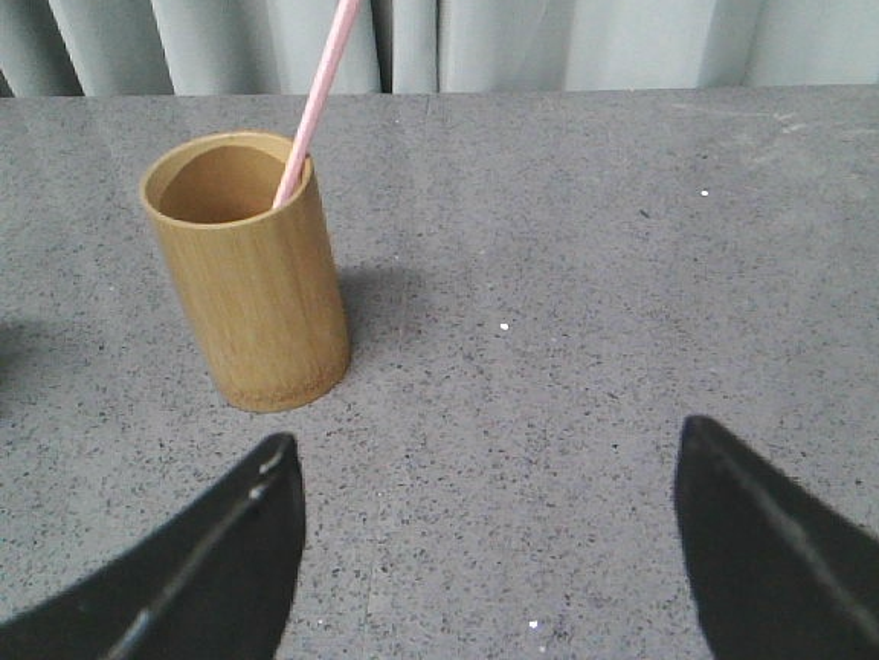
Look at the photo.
sideways offset of the bamboo cylinder from fingertips (m):
left 0.11
the bamboo cylinder along-axis offset from the jaw tips (m):
0.22
